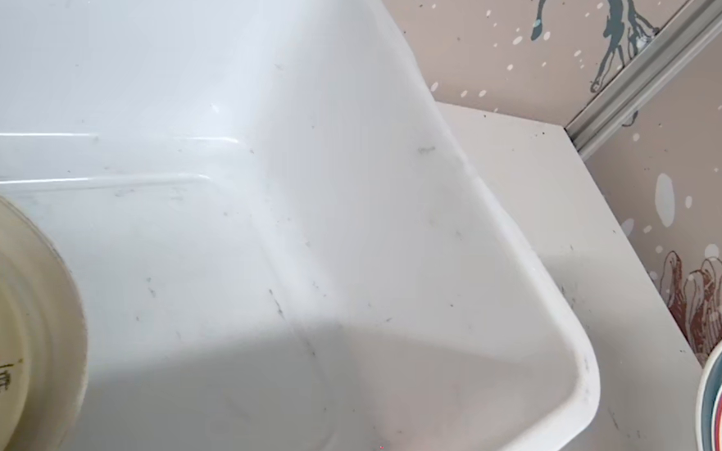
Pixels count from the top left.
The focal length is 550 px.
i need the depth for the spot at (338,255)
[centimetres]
37.5 centimetres
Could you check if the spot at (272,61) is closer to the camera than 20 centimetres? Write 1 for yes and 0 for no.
0
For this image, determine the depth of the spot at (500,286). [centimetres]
28.4 centimetres
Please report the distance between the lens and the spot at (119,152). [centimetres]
37.0 centimetres
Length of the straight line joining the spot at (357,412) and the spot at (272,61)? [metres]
0.222 metres
